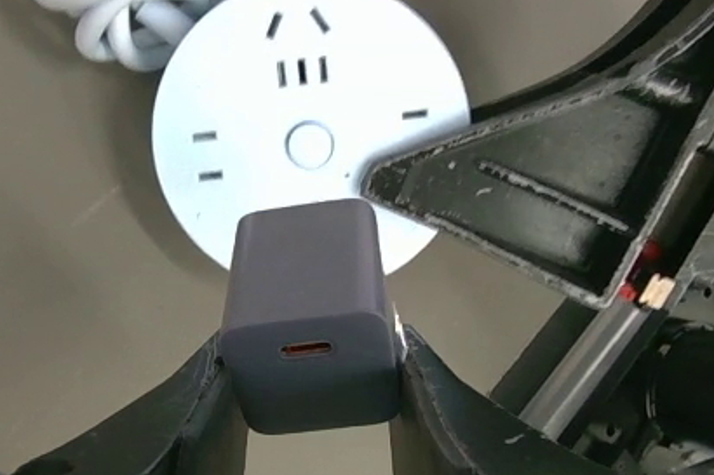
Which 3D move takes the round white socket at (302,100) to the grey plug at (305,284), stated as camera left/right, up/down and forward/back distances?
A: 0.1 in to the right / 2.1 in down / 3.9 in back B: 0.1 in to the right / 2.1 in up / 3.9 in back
A
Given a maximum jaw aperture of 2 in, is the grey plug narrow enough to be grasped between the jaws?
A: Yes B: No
A
